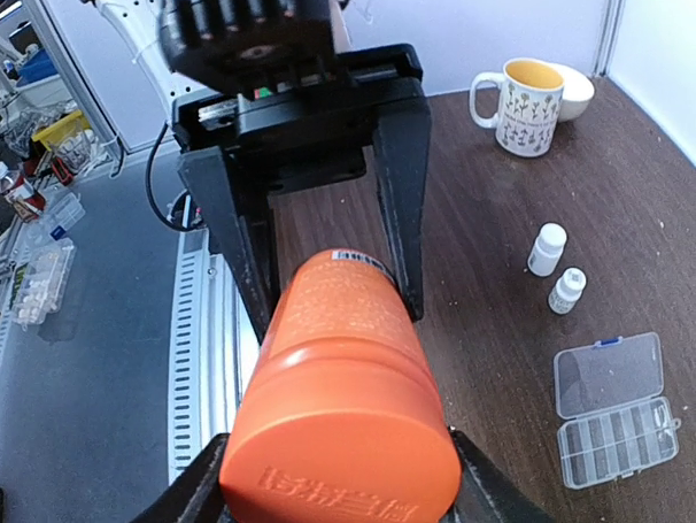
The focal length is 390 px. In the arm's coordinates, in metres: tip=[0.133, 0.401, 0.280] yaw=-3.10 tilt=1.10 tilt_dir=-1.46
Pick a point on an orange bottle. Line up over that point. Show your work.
Orange bottle: at (340, 437)
Where the gripper would land: (340, 453)
Error right in the image ~ 0.005 m
Error up in the image ~ -0.003 m
Image right, in the arm's axes = (cos(yaw), sin(yaw)) = (cos(-3.10), sin(-3.10)) = (-0.999, -0.042)
Image up, in the arm's axes = (-sin(yaw), cos(yaw)) = (0.042, -0.999)
Move = error right * image right + error up * image up = 0.005 * (-0.999, -0.042) + (-0.003) * (0.042, -0.999) = (-0.005, 0.003) m
Goal = tip + move = (0.133, 0.401) + (-0.005, 0.003) = (0.128, 0.404) m
Length of the move = sqrt((-0.005)**2 + 0.003**2) = 0.006 m
Lined up to begin with (within 0.02 m)? 0.006 < 0.02, so yes
